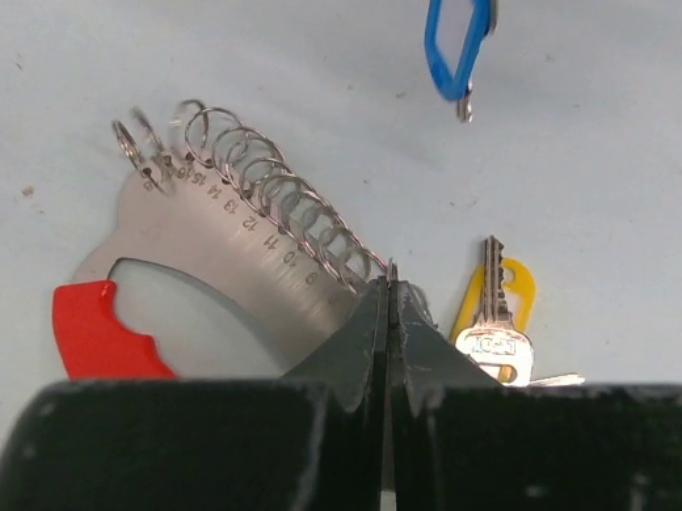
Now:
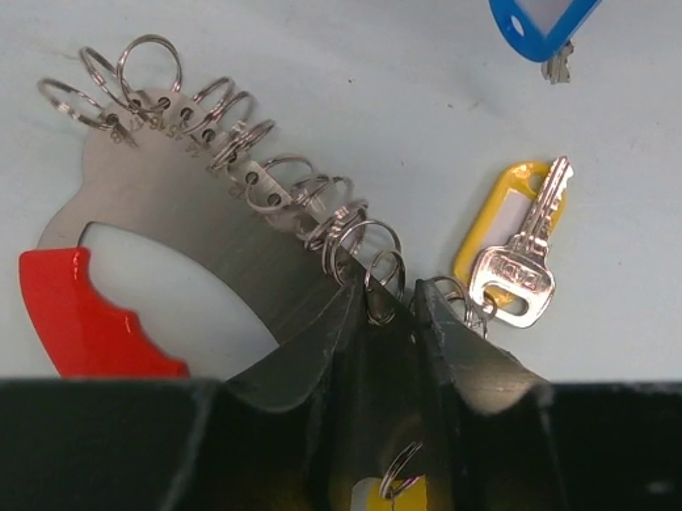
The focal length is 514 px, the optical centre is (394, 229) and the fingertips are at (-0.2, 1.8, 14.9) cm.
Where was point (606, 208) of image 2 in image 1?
[592, 293]
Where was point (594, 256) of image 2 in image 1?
[585, 335]
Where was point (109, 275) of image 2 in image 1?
[132, 306]
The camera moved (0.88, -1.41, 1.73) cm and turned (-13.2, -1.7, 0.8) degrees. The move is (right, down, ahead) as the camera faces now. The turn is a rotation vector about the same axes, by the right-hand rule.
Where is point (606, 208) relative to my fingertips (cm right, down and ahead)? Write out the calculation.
In image 1: (592, 293)
Lens distortion: small
With the camera's turn undone = (592, 293) rotated by (13.2, 1.7, -0.8) degrees = (610, 171)
Disparity in y = 171 − 208 = -37 px
Pixels from centre = 171 − 229 = -58 px
Depth = (focal length × move down − pixels from centre × move ahead) / disparity = (514 × (-1.41) − (-58) × 1.73) / (-37) = (-724.74 − (-100.34)) / (-37) = -624.4 / (-37) = 16.9 cm
Right of the camera = (x − centre x) × depth / focal length = (606 − 394) × 16.9 / 514 = 7.0 cm
Down from the camera = (y − centre y) × depth / focal length = (208 − 229) × 16.9 / 514 = -0.7 cm
Offset = (right, down, depth) − fingertips = (7.0, -0.7, 16.9) − (-0.2, 1.8, 14.9) = (7.2, -2.5, 2.0) cm
Between the fingers? no
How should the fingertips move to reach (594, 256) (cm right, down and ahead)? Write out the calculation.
In image 1: (585, 335)
Lens distortion: small
With the camera's turn undone = (585, 335) rotated by (13.2, 1.7, -0.8) degrees = (599, 213)
Disparity in y = 213 − 256 = -43 px
Pixels from centre = 213 − 229 = -16 px
Depth = (focal length × move down − pixels from centre × move ahead) / disparity = (514 × (-1.41) − (-16) × 1.73) / (-43) = (-724.74 − (-27.68)) / (-43) = -697.06 / (-43) = 16.2 cm
Right of the camera = (x − centre x) × depth / focal length = (594 − 394) × 16.2 / 514 = 6.3 cm
Down from the camera = (y − centre y) × depth / focal length = (256 − 229) × 16.2 / 514 = 0.9 cm
Offset = (right, down, depth) − fingertips = (6.3, 0.9, 16.2) − (-0.2, 1.8, 14.9) = (6.5, -0.9, 1.3) cm
Between the fingers? no
